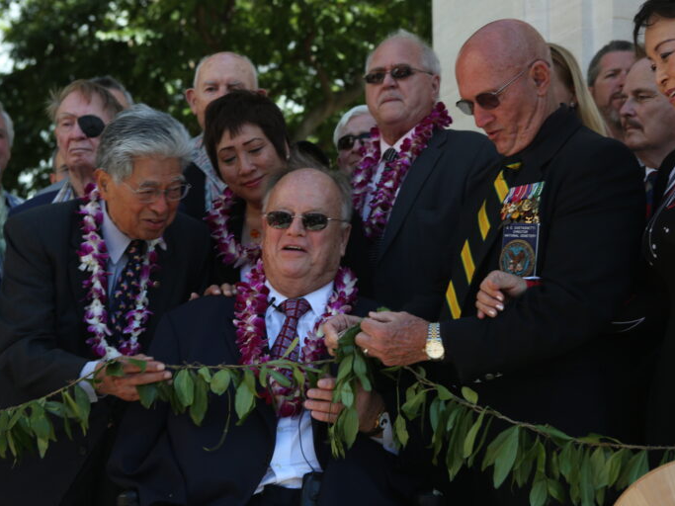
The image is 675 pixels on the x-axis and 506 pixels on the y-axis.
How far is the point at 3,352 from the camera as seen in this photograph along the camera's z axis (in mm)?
4228

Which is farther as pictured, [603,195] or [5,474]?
[5,474]

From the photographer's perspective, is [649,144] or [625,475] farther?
[649,144]

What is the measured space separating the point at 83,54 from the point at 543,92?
10.5m

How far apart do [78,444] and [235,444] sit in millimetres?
734

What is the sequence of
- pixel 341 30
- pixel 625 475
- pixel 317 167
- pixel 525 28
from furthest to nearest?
1. pixel 341 30
2. pixel 317 167
3. pixel 525 28
4. pixel 625 475

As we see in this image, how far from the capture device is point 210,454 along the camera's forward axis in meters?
3.91

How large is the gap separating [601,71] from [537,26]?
3.89ft

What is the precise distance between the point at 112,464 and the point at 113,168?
1.27 meters

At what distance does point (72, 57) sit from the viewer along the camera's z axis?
44.3 ft

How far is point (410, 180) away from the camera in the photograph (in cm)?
474

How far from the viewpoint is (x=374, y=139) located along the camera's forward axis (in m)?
5.26

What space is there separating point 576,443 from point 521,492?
0.33m

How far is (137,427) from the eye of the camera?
4.03 meters

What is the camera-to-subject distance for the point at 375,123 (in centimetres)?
580

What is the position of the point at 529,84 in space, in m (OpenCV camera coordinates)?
(0.66, -0.58, 3.62)

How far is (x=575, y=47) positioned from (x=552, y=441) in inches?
152

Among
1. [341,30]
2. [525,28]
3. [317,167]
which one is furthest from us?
[341,30]

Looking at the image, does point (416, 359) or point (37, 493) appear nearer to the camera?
point (416, 359)

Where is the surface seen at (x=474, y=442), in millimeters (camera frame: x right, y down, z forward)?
(465, 640, 3534)

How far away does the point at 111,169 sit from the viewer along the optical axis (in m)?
4.45

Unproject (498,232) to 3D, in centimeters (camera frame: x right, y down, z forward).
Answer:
(55, -7, 358)

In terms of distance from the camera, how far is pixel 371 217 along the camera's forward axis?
191 inches
